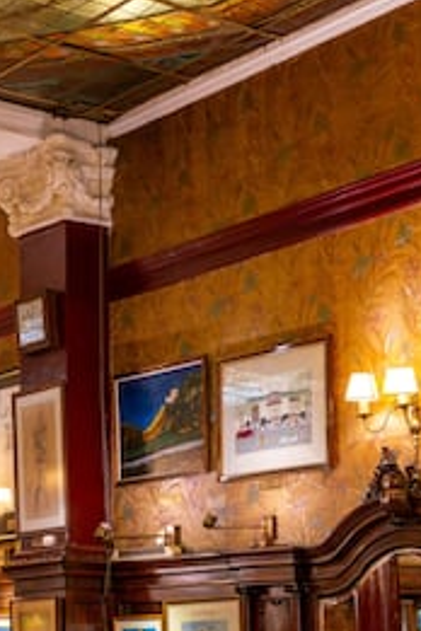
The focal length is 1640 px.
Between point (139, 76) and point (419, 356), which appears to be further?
point (139, 76)

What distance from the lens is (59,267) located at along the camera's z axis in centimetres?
1118

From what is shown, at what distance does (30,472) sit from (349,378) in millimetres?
2897

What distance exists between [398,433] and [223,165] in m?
2.42

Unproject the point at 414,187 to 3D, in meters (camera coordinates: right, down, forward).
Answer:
(1.12, -0.70, 9.00)

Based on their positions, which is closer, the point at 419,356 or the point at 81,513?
the point at 419,356

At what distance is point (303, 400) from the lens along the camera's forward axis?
9.51 m

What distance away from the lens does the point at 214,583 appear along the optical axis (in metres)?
9.87

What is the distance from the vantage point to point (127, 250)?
36.7 ft

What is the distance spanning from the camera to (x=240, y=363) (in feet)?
32.9

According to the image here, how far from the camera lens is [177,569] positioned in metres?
10.2

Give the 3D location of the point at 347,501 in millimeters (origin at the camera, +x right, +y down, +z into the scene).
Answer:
(763, 1042, 9193)

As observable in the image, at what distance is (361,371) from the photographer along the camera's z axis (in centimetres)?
915

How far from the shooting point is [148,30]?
32.6 ft

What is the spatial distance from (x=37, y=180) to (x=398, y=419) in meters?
3.58

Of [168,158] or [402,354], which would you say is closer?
[402,354]

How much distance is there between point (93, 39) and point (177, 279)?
5.45ft

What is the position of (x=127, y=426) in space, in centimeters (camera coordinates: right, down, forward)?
(-56, 74, 1093)

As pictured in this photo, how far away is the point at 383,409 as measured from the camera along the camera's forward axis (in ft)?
29.4

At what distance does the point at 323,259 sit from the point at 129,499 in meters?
2.32

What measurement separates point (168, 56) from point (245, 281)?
4.99 ft
